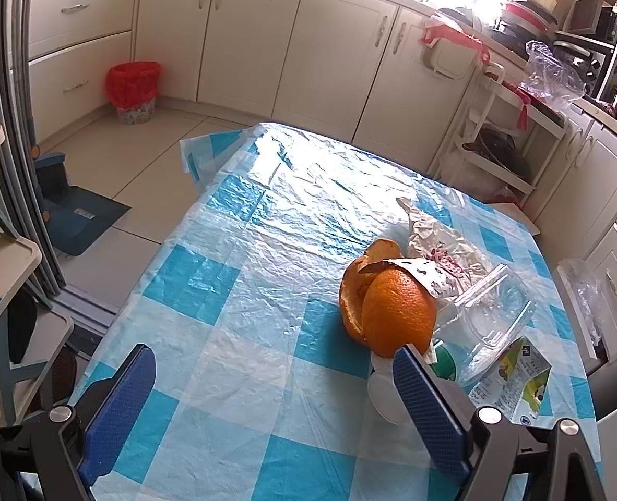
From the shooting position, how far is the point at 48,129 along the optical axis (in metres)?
0.85

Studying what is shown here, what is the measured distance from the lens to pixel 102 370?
0.502 feet

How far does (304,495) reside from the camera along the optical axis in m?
0.14

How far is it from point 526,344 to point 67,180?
0.96m

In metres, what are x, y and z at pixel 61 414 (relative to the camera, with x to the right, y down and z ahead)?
(-0.062, 0.042, 0.056)

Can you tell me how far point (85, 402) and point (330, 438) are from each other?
15.0cm

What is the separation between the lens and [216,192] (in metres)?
0.30

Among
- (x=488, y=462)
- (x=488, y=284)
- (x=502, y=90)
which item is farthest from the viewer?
(x=502, y=90)

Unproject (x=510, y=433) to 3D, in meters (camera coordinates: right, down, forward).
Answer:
(0.053, 0.045, 0.060)

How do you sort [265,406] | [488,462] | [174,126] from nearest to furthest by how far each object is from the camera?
[488,462] < [265,406] < [174,126]

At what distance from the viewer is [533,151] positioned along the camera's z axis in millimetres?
1087

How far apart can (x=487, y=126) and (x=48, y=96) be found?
1682mm

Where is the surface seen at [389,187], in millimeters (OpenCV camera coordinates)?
(108, -83, 414)

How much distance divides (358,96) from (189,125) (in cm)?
74.5

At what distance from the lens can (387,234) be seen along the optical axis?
1.128ft

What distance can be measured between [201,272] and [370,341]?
5.19 inches

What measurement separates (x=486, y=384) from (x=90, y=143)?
140.4 centimetres

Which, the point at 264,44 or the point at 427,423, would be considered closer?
the point at 427,423

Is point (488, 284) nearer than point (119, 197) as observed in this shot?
Yes

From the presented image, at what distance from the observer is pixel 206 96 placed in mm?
1303

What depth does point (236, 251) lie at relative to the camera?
0.26 meters

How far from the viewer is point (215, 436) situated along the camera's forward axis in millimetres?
152

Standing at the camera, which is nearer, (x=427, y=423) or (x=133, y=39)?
(x=427, y=423)
